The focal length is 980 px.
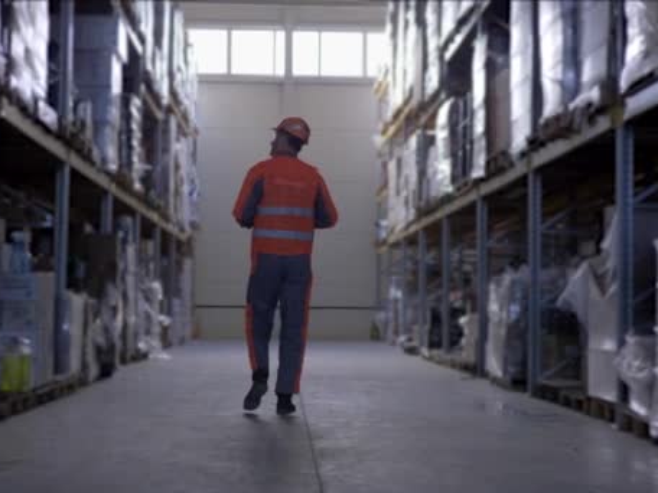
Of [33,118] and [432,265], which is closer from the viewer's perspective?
[33,118]

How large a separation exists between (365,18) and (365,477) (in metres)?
18.2

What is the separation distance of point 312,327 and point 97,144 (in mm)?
11607

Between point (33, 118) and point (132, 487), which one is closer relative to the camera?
point (132, 487)

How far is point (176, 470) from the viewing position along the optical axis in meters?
3.79

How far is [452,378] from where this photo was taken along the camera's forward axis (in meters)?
9.09

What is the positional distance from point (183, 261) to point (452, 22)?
338 inches

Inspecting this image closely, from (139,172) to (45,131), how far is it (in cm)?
448

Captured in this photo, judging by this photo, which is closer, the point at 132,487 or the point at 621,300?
the point at 132,487

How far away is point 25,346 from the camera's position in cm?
608

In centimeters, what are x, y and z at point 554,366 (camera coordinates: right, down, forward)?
(169, 90, 731)

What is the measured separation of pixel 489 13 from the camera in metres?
9.13

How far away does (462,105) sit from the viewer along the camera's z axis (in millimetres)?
10430

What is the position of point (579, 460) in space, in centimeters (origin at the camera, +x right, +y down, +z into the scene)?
(106, 91, 415)

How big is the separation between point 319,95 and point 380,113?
1.51 meters

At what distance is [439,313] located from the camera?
1271 cm

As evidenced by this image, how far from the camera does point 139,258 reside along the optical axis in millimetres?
12088

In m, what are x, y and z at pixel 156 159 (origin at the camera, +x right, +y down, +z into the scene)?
(-2.45, -1.24, 13.85)

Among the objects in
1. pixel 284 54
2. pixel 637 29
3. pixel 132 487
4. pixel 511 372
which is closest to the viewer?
pixel 132 487

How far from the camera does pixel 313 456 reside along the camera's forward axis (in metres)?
4.18

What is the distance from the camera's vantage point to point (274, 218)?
5506mm

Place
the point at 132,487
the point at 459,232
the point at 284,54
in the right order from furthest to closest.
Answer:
1. the point at 284,54
2. the point at 459,232
3. the point at 132,487

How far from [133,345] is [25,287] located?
15.5 feet
